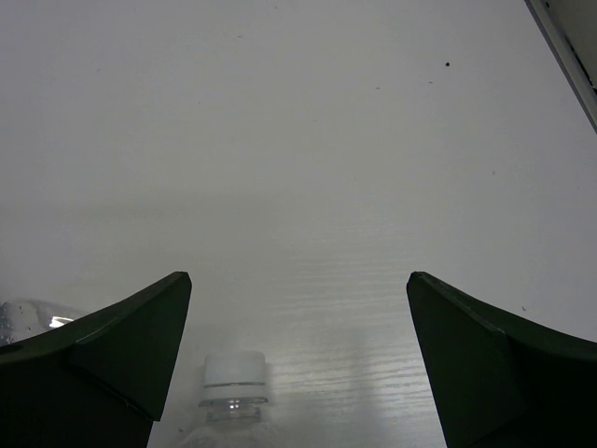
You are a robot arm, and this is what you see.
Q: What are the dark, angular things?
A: The gripper's fingers
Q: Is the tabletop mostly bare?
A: Yes, most of the tabletop is empty.
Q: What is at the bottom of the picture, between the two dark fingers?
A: It is a clear bottle with a white cap.
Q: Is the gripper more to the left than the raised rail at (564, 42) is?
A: Yes
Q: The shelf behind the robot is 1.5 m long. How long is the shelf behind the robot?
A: The shelf behind the robot is 1.5 m long.
